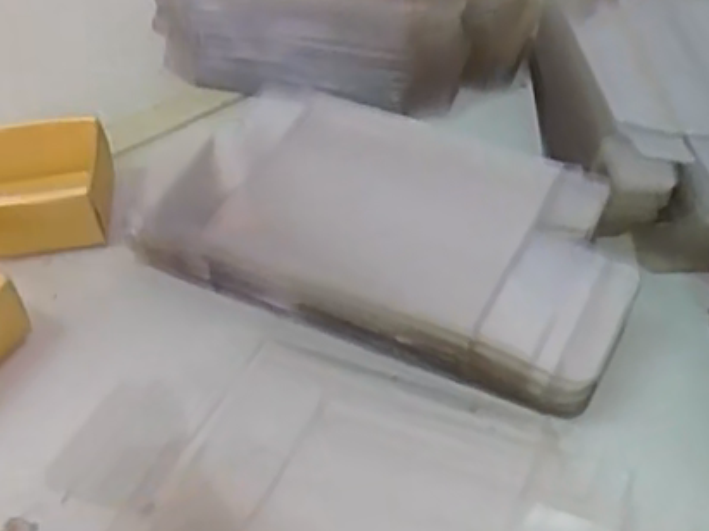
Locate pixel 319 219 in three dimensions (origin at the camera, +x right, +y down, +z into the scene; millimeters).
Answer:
(-14, -18, 388)

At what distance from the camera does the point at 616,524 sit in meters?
0.32

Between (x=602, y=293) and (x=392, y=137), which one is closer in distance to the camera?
(x=602, y=293)

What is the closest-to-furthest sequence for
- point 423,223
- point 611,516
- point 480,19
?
point 611,516 → point 423,223 → point 480,19

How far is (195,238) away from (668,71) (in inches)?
14.37

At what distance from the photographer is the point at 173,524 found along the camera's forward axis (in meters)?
0.33

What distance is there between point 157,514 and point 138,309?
0.11 meters

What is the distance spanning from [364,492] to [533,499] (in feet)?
0.19

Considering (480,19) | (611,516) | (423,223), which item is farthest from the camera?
(480,19)

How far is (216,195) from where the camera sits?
40.8 cm

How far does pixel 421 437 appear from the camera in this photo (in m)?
0.35

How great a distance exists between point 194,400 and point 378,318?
0.254 feet

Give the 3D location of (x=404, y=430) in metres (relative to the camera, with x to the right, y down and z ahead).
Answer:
(0.018, 0.059, 0.352)

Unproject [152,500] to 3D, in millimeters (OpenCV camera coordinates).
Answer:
(-68, 80, 338)

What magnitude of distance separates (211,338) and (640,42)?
1.186 feet

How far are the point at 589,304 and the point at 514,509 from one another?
3.07 inches

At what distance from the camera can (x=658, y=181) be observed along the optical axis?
1.251ft

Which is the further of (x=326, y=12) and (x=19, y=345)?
(x=326, y=12)

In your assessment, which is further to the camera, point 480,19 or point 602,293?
point 480,19

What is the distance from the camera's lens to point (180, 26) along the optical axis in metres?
0.53

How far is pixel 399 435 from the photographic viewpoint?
35.0 centimetres

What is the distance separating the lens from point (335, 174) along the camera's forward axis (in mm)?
405

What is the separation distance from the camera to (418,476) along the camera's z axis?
33.7 cm
